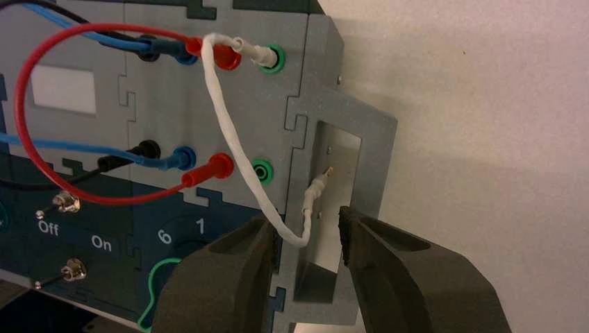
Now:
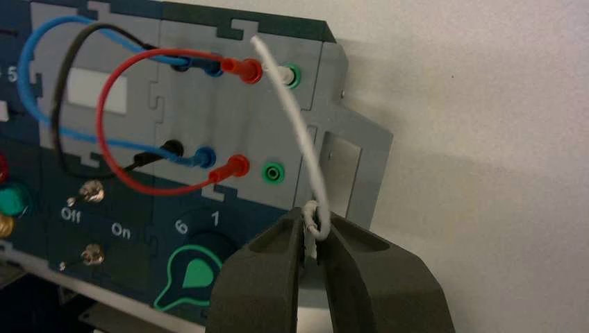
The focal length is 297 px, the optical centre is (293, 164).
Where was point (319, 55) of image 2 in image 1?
[305, 30]
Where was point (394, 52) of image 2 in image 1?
[396, 29]
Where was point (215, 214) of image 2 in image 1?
[200, 221]
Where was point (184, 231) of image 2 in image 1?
[168, 241]
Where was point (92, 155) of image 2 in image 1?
[64, 161]
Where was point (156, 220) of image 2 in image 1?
[137, 231]
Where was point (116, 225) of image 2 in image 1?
[96, 237]
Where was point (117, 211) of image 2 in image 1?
[96, 222]
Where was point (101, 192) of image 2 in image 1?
[76, 202]
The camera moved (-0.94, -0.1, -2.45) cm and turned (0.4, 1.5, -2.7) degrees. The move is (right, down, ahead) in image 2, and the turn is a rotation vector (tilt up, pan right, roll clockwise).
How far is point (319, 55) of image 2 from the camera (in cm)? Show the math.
In image 1: (305, 30)
Lens distortion: small
With the camera's turn undone = (305, 30) rotated by (-0.4, -1.5, 2.7) degrees = (303, 33)
Parallax in y = 33 - 55 = -22 px
Pixels from centre = 33 - 164 = -131 px
Depth = (focal length * move down - pixels from centre * move ahead) / parallax = (297 * (-0.1) - (-131) * (-2.45)) / (-22) = (-29.7 - 320.95) / (-22) = -350.65 / (-22) = 15.9 cm
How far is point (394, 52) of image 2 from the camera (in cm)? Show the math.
In image 1: (396, 29)
Lens distortion: small
With the camera's turn undone = (396, 29) rotated by (-0.4, -1.5, 2.7) degrees = (393, 37)
Parallax in y = 37 - 52 = -15 px
Pixels from centre = 37 - 164 = -127 px
Depth = (focal length * move down - pixels from centre * move ahead) / parallax = (297 * (-0.1) - (-127) * (-2.45)) / (-15) = (-29.7 - 311.15) / (-15) = -340.85 / (-15) = 22.7 cm
